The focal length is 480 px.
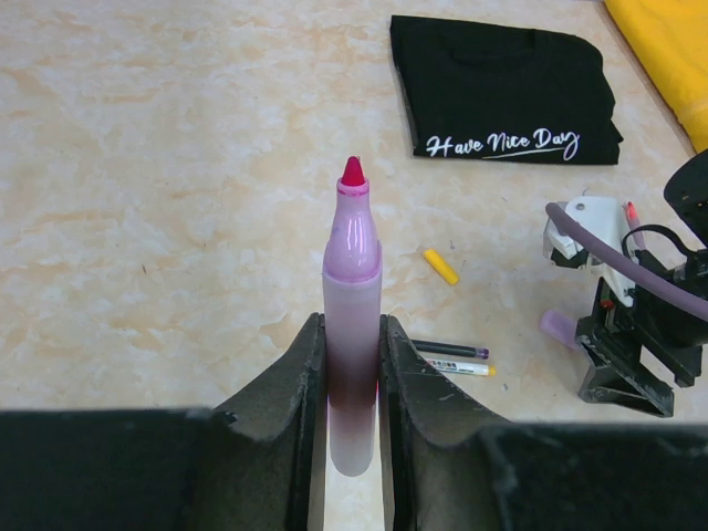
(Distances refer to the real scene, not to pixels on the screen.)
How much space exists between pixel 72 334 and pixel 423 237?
32.4cm

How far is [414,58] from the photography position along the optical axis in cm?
56.1

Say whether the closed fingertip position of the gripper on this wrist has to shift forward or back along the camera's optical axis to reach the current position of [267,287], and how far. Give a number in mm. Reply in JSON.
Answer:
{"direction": "forward", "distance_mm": 281}

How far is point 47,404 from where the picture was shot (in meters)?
0.36

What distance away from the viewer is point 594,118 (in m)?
0.56

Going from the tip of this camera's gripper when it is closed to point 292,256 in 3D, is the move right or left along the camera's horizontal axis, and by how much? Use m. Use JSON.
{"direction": "left", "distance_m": 0.058}

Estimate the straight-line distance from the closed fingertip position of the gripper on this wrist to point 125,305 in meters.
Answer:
0.32

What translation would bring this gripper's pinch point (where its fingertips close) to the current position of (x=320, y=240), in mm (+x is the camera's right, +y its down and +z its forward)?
(-33, -43, 311)

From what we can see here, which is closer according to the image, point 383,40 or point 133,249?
point 133,249

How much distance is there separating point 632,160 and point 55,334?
25.21 inches

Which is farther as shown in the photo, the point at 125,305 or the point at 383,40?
the point at 383,40

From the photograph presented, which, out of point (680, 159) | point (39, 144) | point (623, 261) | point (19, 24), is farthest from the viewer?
point (680, 159)

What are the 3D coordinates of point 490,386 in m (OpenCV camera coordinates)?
(0.121, 0.107, 0.424)

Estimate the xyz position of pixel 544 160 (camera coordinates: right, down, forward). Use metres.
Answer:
(0.217, -0.119, 0.543)

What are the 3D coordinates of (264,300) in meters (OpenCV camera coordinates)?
(-0.079, 0.031, 0.424)

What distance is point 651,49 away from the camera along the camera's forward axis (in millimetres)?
645

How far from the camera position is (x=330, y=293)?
4.46 inches

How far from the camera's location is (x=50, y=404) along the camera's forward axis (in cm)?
36.0

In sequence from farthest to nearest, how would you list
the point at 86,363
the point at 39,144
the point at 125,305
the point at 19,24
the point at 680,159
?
the point at 680,159 → the point at 19,24 → the point at 39,144 → the point at 125,305 → the point at 86,363

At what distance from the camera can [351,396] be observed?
0.432 feet

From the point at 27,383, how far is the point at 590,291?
0.51m

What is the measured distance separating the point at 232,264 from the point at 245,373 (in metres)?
0.10

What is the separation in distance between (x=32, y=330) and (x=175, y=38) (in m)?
0.36

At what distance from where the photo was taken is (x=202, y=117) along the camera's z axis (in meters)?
0.50

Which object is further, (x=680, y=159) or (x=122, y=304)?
(x=680, y=159)

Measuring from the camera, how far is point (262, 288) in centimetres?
42.9
